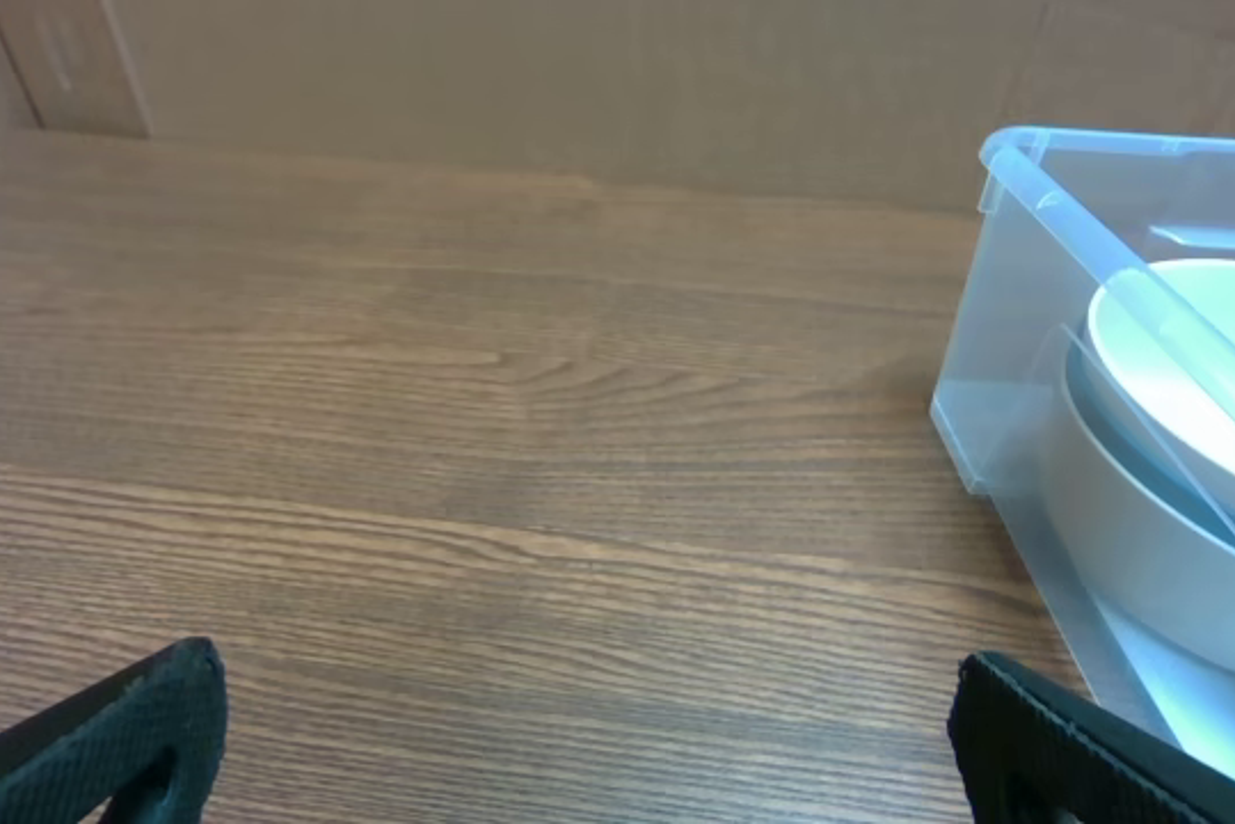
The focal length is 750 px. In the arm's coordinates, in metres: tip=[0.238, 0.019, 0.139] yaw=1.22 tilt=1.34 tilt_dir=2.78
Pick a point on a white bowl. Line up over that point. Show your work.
White bowl: pixel (1153, 561)
Going straight down, the gripper lands: below the image
Error right in the image ≈ 0.195 m
Error up in the image ≈ 0.108 m
Image right, in the arm's axes = (cos(yaw), sin(yaw)) = (cos(1.22), sin(1.22)) = (0.344, 0.939)
Image up, in the arm's axes = (-sin(yaw), cos(yaw)) = (-0.939, 0.344)
Move = error right · image right + error up · image up = 0.195 · (0.344, 0.939) + 0.108 · (-0.939, 0.344) = (-0.034, 0.220) m
New position = tip + move = (0.238, 0.019) + (-0.034, 0.220) = (0.204, 0.239) m
Distance to move = √((-0.034)² + 0.220²) = 0.223 m
Lined up to begin with (within 0.02 m)? 0.223 ≥ 0.02, so no
